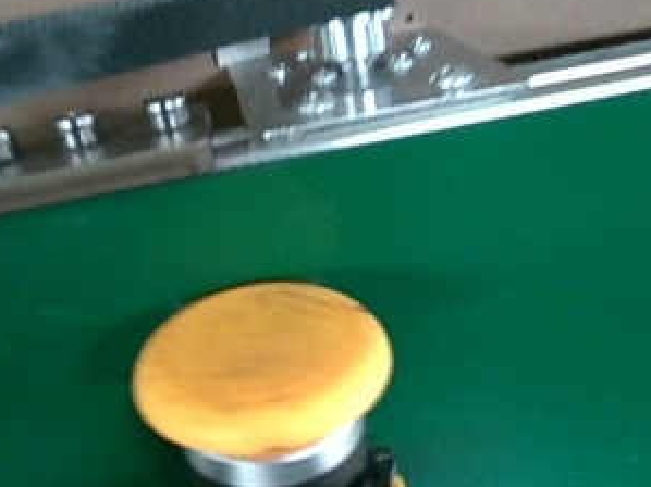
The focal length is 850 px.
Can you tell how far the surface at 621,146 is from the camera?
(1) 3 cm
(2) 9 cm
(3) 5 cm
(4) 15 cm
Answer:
4
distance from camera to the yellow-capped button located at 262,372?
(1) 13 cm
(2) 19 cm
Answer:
1
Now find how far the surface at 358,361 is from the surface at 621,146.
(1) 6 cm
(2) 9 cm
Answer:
1
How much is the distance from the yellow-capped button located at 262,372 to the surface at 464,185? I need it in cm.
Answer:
5 cm.
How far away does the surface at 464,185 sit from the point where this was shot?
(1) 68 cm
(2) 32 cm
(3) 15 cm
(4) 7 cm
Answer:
3
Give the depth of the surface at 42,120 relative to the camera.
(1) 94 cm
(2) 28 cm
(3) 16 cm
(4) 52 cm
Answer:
3
